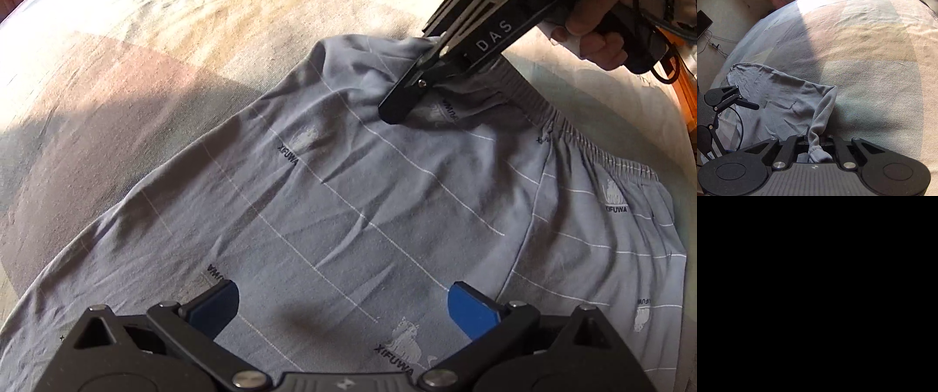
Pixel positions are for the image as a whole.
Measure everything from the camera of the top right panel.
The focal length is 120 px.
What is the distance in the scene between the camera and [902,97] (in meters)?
0.130

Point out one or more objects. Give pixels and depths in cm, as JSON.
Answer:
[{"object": "shorts", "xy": [787, 103], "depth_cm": 21.7}]

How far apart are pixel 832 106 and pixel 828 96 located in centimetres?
1.3

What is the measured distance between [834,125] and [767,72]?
0.821 ft

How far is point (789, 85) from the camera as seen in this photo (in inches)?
9.36

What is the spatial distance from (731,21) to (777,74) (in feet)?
7.761

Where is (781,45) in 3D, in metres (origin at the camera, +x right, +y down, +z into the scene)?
(-0.123, -0.180, 0.365)

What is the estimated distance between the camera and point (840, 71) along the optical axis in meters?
0.197

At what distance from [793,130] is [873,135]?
120mm

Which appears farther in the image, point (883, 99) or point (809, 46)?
point (809, 46)

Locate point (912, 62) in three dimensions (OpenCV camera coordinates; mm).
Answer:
(155, -60, 141)

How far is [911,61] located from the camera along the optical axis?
5.61 inches

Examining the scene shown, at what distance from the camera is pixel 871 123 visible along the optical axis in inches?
5.40

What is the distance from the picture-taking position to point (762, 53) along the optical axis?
420 millimetres

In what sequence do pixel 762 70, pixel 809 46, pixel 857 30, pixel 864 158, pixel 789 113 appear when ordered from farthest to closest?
1. pixel 762 70
2. pixel 809 46
3. pixel 857 30
4. pixel 789 113
5. pixel 864 158

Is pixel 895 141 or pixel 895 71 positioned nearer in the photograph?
pixel 895 141

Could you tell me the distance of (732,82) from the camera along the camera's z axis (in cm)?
46.8

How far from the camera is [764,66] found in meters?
0.331
